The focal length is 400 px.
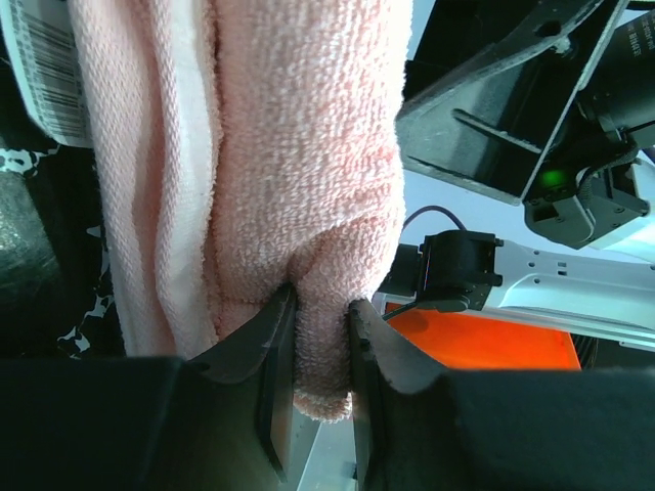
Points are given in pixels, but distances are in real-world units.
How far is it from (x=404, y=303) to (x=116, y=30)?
45.3 cm

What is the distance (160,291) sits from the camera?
11.3 cm

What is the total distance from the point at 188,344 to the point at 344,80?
9.0 cm

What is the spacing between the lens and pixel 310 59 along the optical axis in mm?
95

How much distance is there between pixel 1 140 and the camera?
0.078 meters

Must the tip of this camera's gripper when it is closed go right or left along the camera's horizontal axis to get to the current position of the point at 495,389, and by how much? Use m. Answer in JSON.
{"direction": "right", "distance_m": 0.016}

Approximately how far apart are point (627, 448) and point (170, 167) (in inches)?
3.95

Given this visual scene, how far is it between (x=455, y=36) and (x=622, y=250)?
241 millimetres

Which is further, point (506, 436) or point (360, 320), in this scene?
point (360, 320)

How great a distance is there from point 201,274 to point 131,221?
2.7 cm

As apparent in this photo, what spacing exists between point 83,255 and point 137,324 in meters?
0.027

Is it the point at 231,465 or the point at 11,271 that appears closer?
the point at 231,465

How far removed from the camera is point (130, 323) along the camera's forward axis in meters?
0.116

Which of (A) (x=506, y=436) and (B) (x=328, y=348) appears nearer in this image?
(A) (x=506, y=436)

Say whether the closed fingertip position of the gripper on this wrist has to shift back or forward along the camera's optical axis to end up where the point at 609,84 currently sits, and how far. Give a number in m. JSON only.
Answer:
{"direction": "forward", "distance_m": 0.064}

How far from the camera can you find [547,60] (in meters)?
0.157

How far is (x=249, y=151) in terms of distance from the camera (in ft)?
0.353

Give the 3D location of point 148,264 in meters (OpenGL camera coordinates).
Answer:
(-0.050, -0.004, -0.111)

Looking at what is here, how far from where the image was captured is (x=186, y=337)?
0.405ft

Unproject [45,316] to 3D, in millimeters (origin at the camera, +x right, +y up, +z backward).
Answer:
(-67, -16, -93)

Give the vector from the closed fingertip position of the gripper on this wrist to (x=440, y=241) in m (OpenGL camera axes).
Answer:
(0.127, 0.028, -0.300)

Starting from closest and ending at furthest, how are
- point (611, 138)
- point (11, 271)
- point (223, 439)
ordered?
1. point (223, 439)
2. point (11, 271)
3. point (611, 138)

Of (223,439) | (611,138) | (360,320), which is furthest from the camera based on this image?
(611,138)

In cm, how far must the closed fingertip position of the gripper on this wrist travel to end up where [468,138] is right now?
8.3

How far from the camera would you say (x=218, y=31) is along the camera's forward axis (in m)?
0.095

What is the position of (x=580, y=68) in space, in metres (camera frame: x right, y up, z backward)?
(0.097, 0.070, -0.152)

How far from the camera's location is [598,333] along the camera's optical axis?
0.435 m
